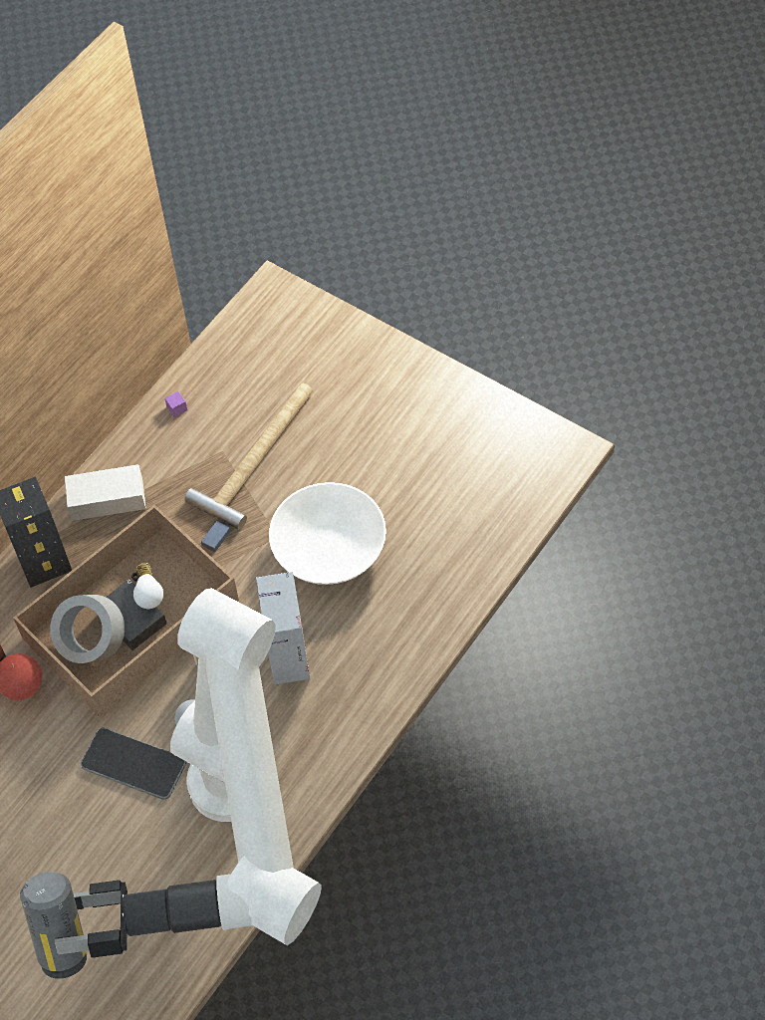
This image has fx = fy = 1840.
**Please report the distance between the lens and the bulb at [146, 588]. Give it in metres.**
2.98 m.

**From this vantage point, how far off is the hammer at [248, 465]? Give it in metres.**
3.16 m.

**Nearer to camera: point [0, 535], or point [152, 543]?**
Point [152, 543].

